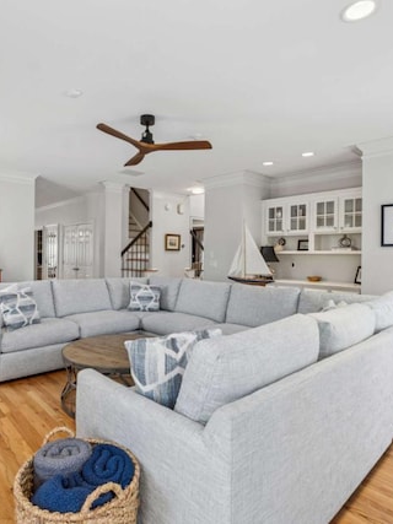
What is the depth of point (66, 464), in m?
1.203
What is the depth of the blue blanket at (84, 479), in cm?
115.0
